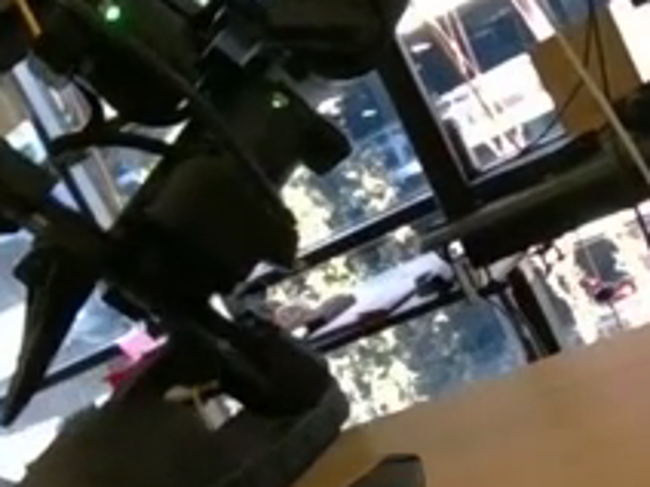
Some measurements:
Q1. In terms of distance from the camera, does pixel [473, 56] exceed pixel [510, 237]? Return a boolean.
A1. True

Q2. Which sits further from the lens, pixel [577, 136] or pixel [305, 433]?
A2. Pixel [577, 136].

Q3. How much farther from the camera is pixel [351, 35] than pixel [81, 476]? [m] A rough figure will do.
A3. Around 0.1 m.

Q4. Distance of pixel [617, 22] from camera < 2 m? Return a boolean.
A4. True

